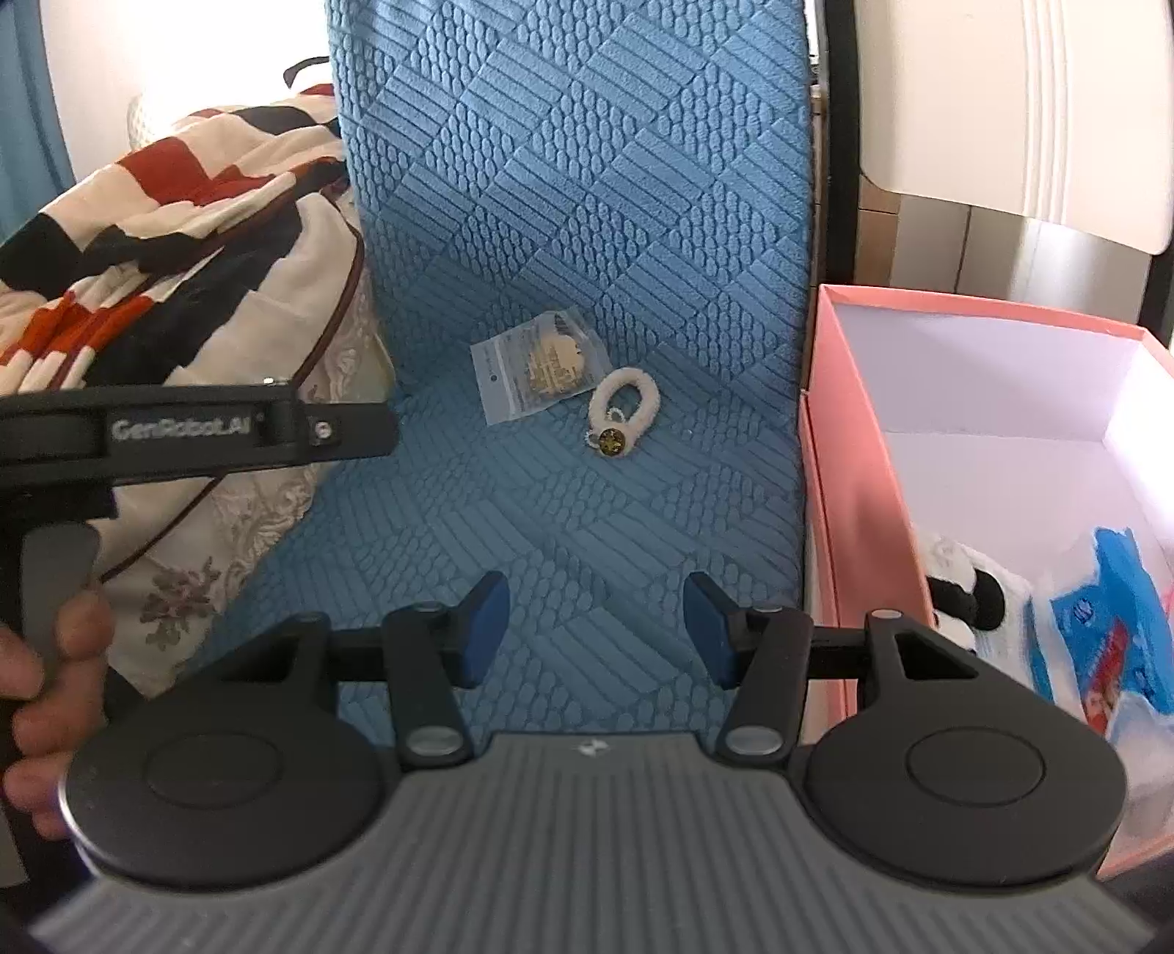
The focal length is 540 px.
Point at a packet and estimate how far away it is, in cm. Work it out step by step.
Location: (548, 359)
Endpoints: (478, 387), (599, 338)
Span in the image = √((599 - 478)² + (387 - 338)²) = 131 px
True span ≈ 11.0 cm
Distance = focal length · true span / span in the image = 540 · 11.0 / 131 = 45.3 cm
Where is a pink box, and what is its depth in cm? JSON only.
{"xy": [1012, 428], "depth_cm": 33.6}
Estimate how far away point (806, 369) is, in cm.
36.1
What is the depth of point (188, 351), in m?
0.289
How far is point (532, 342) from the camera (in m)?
0.436
